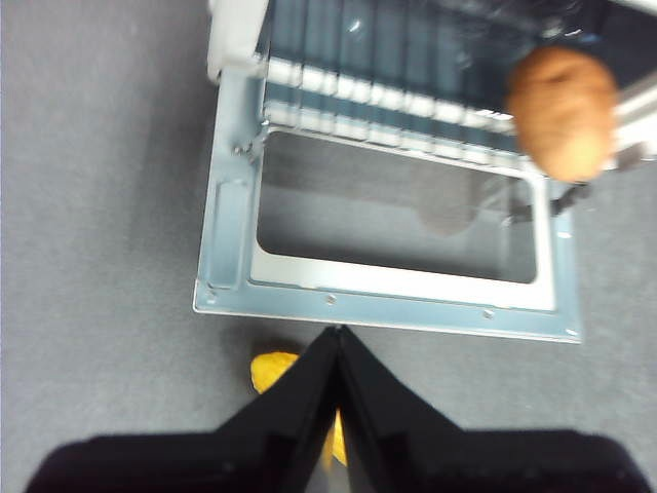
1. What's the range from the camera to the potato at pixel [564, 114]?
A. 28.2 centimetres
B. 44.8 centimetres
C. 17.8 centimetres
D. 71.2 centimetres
A. 28.2 centimetres
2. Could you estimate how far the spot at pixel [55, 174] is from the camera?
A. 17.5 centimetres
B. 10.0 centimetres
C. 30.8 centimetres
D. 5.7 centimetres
C. 30.8 centimetres
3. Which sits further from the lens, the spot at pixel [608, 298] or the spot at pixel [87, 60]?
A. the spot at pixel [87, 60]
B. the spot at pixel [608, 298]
B. the spot at pixel [608, 298]
